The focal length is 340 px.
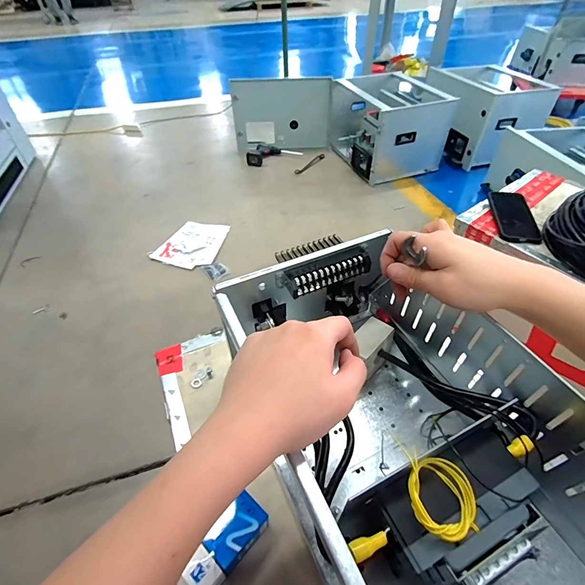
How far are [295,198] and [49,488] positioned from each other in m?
1.49

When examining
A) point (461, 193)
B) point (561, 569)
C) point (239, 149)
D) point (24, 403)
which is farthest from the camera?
point (239, 149)

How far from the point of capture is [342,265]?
1.389ft

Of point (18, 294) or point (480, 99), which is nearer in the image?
point (18, 294)

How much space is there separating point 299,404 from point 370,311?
0.35 m

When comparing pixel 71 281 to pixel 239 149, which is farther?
pixel 239 149

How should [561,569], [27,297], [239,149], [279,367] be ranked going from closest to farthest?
[279,367], [561,569], [27,297], [239,149]

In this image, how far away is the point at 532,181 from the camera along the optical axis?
2.794 ft

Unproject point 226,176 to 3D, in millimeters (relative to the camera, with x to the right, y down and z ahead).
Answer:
(-376, -666, 1940)

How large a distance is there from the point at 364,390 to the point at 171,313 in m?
0.87

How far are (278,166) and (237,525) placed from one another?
1858 millimetres

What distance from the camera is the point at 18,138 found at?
1.89m

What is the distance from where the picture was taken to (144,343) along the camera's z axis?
1040mm

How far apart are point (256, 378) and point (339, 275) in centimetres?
21.5

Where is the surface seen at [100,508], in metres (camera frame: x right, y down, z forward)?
(-0.428, 0.482, 0.754)

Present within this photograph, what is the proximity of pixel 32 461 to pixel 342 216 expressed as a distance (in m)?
1.43

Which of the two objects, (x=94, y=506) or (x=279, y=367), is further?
(x=94, y=506)

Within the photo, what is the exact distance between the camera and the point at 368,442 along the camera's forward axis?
1.378 ft

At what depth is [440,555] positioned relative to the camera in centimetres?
25.2

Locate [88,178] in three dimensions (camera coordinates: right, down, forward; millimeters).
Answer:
(-1121, -624, 1854)

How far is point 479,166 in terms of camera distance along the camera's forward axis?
181.4 cm

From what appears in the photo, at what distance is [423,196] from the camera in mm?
1656

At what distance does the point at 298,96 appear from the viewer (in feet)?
6.41
